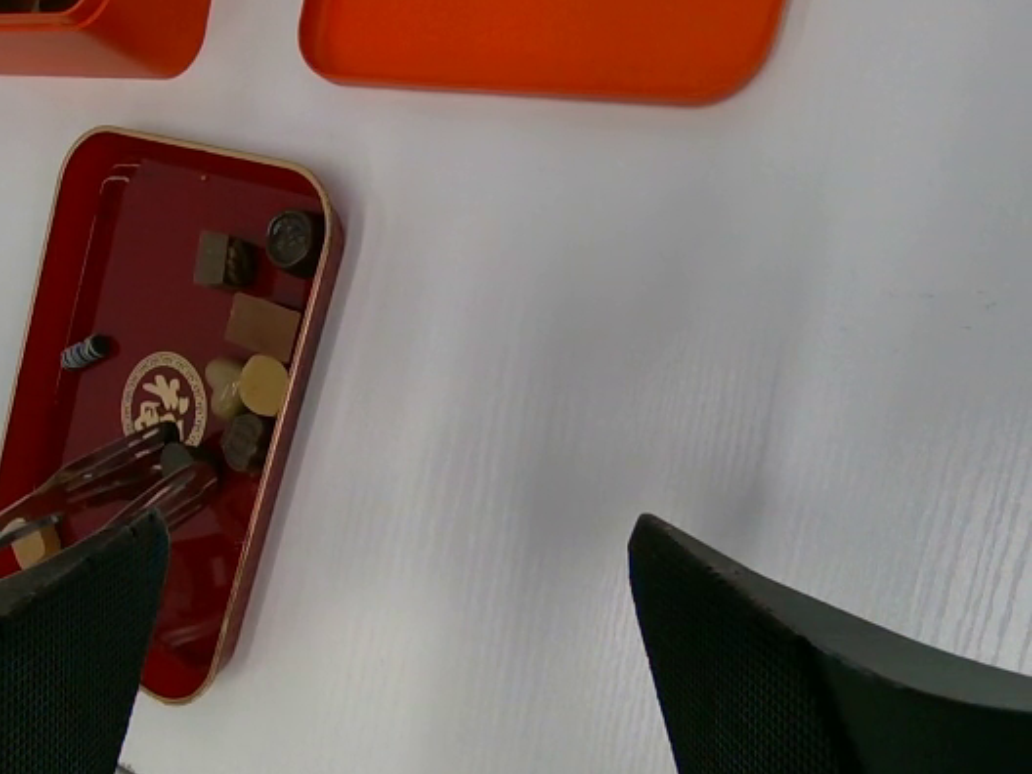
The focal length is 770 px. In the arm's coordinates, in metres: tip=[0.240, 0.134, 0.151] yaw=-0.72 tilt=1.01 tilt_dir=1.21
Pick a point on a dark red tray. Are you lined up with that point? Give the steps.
Dark red tray: pixel (94, 223)
Spot straight below the gripper: (588, 503)
Error right in the image ≈ -0.244 m
Error up in the image ≈ 0.132 m
Image right, in the arm's axes = (cos(yaw), sin(yaw)) = (cos(-0.72), sin(-0.72)) = (0.752, -0.659)
Image up, in the arm's axes = (-sin(yaw), cos(yaw)) = (0.659, 0.752)
Move = error right * image right + error up * image up = -0.244 * (0.752, -0.659) + 0.132 * (0.659, 0.752) = (-0.096, 0.260) m
Target = tip + move = (0.240, 0.134) + (-0.096, 0.260) = (0.144, 0.394) m
Distance to move = sqrt((-0.096)^2 + 0.260^2) = 0.277 m
Lined up (within 0.02 m)? 0.277 >= 0.02, so no
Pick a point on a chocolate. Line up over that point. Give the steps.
Chocolate: pixel (264, 329)
Spot straight below the gripper: (588, 503)
Error right in the image ≈ -0.127 m
Error up in the image ≈ 0.068 m
Image right, in the arm's axes = (cos(yaw), sin(yaw)) = (cos(-0.72), sin(-0.72)) = (0.752, -0.659)
Image up, in the arm's axes = (-sin(yaw), cos(yaw)) = (0.659, 0.752)
Move = error right * image right + error up * image up = -0.127 * (0.752, -0.659) + 0.068 * (0.659, 0.752) = (-0.051, 0.135) m
Target = tip + move = (0.240, 0.134) + (-0.051, 0.135) = (0.189, 0.269) m
Distance to move = sqrt((-0.051)^2 + 0.135^2) = 0.144 m
Lined up to begin with (within 0.02 m)? 0.144 >= 0.02, so no
